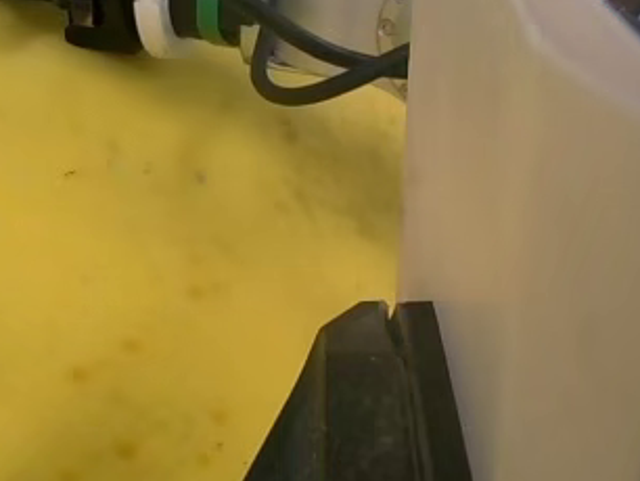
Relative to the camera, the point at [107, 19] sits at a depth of 30.8 cm.
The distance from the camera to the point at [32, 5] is 32.8 cm.
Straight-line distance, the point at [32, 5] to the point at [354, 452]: 30.8 cm.
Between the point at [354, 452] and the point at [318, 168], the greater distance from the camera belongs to the point at [318, 168].
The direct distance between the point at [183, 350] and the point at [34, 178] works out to 7.4 cm.
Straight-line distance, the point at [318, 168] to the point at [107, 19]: 9.7 cm.
